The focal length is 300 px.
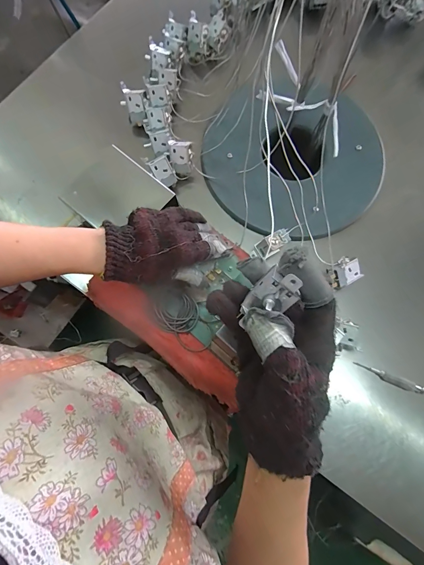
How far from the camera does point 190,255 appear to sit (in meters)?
0.373

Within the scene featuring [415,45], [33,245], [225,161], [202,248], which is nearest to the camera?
[33,245]

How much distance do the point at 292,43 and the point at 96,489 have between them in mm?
857

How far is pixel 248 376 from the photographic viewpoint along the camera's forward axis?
0.867 ft

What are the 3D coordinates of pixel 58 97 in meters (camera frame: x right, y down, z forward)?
(-0.297, -0.359, 0.595)

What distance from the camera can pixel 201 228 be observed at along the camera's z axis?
16.93 inches

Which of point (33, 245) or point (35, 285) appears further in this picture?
point (35, 285)

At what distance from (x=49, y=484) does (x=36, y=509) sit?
1.6 centimetres

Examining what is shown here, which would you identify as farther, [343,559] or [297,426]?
[343,559]

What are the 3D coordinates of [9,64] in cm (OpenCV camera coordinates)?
(-56.6, -60.9, 86.0)

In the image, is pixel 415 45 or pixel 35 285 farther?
pixel 35 285

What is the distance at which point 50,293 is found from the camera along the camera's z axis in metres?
1.013

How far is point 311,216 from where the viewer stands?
20.21 inches

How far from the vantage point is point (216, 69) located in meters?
0.593

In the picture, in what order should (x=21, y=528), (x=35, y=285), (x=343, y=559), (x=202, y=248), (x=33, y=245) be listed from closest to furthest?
(x=21, y=528) → (x=33, y=245) → (x=202, y=248) → (x=35, y=285) → (x=343, y=559)

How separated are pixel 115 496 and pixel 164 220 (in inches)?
10.88

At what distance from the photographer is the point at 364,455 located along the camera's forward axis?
432 millimetres

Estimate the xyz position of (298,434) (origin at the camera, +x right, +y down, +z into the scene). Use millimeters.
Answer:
(62, 110, 217)

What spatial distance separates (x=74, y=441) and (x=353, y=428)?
0.388 meters

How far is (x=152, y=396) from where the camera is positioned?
0.379m

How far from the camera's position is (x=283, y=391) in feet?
0.697

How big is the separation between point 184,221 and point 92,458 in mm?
280

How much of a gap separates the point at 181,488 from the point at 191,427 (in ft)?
0.312
